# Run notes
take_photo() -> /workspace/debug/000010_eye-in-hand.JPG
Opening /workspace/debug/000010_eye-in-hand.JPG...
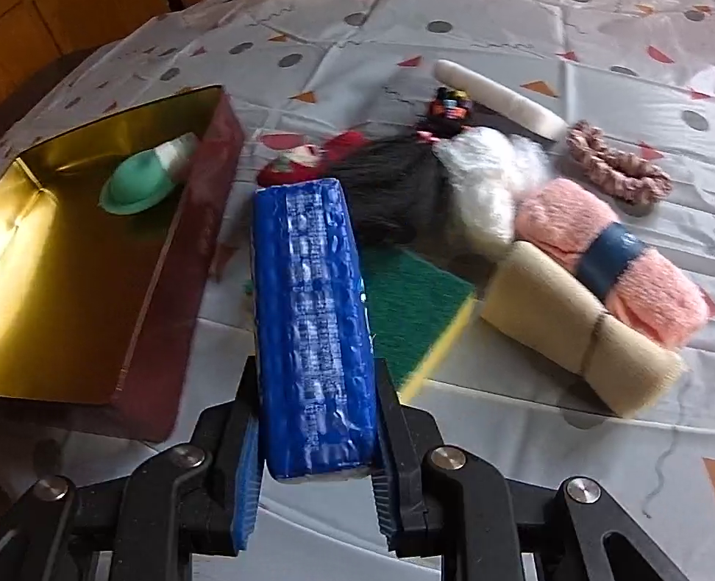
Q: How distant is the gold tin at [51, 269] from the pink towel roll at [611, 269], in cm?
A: About 41.3 cm
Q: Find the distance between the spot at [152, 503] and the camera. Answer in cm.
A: About 6.4 cm
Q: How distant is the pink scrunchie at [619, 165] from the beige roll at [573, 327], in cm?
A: About 15.2 cm
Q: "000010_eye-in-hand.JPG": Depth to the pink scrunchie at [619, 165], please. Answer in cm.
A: About 27.1 cm
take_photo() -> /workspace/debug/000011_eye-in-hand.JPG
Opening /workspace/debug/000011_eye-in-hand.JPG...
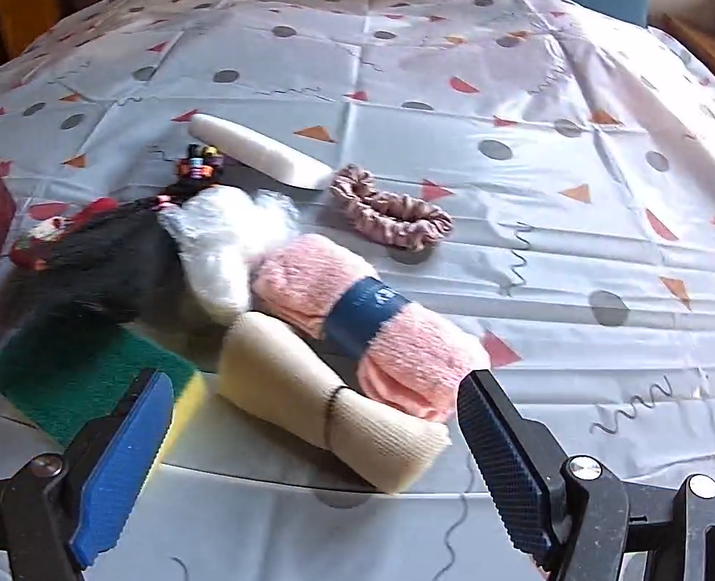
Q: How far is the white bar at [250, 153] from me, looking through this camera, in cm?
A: About 27.3 cm
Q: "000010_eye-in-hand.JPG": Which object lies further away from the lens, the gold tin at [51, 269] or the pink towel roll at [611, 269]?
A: The gold tin
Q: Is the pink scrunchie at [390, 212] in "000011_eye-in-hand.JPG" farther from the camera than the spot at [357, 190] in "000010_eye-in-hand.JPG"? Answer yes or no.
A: Yes
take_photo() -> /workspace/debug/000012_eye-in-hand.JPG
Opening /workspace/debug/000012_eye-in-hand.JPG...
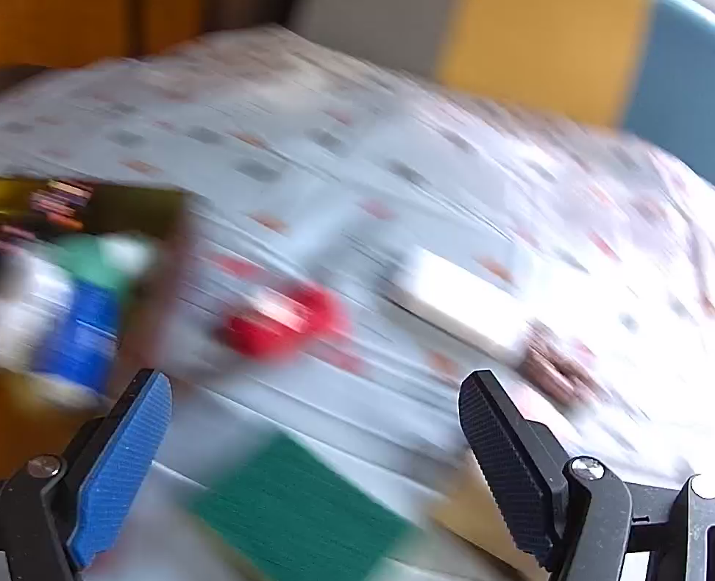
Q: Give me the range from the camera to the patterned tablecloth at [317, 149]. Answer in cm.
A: About 50.1 cm
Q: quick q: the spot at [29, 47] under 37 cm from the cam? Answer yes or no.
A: No
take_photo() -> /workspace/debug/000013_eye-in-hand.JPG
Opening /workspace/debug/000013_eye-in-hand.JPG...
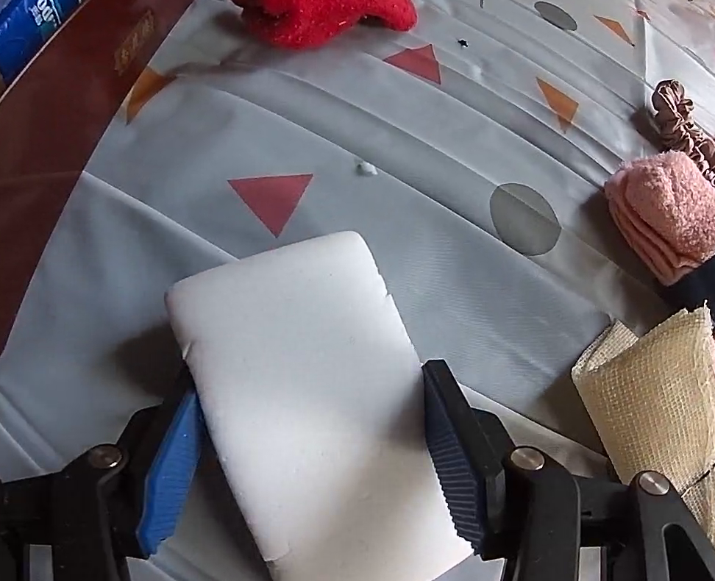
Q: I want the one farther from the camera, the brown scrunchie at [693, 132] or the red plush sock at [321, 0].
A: The brown scrunchie
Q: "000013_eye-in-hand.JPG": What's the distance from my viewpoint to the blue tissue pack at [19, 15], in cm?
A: About 10.4 cm
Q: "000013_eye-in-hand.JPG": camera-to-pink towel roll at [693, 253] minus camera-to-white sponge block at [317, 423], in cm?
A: About 3.5 cm
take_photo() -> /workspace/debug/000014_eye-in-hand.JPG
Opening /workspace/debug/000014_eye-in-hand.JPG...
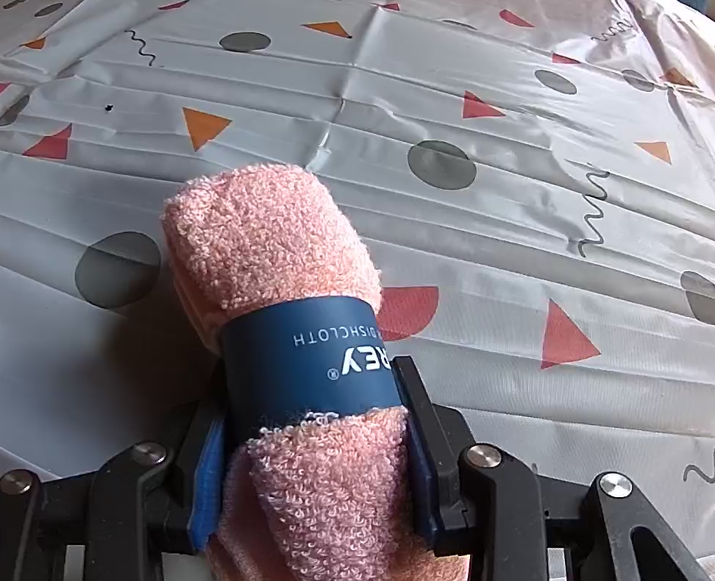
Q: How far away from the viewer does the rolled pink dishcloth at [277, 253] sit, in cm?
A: About 10.3 cm
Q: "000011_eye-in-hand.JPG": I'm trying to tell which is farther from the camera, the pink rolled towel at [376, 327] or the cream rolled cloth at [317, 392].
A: The pink rolled towel
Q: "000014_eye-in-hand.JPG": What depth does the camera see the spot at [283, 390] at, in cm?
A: About 9.0 cm
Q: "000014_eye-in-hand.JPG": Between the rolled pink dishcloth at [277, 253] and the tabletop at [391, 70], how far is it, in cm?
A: About 17.3 cm
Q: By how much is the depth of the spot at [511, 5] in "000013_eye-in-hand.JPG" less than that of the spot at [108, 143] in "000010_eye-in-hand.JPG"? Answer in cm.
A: 15.5 cm
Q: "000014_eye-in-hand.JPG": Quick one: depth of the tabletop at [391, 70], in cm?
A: About 22.9 cm
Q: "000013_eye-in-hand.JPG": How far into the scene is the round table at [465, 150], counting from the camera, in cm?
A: About 16.8 cm
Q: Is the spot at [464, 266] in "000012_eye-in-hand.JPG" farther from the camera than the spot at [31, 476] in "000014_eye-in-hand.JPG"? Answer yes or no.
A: Yes
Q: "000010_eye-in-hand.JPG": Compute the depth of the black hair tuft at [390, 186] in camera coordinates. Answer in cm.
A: About 21.4 cm
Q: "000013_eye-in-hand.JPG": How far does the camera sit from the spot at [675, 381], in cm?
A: About 10.8 cm
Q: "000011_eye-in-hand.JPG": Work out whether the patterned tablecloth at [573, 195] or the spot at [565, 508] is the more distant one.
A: The patterned tablecloth at [573, 195]
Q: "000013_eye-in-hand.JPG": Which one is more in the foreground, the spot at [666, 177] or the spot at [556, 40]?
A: The spot at [666, 177]
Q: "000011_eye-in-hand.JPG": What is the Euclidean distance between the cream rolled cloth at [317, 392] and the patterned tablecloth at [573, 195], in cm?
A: About 26.5 cm
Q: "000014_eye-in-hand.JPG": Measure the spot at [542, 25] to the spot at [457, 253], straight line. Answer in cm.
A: About 29.9 cm
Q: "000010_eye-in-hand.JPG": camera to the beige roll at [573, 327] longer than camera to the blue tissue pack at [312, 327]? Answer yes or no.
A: Yes
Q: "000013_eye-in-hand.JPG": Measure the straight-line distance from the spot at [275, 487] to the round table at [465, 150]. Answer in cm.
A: About 13.7 cm
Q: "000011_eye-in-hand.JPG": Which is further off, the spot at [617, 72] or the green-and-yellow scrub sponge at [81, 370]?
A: The spot at [617, 72]
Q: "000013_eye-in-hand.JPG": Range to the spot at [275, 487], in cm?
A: About 9.6 cm
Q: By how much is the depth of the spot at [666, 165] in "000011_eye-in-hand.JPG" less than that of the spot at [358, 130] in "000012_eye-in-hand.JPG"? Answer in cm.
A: 19.3 cm
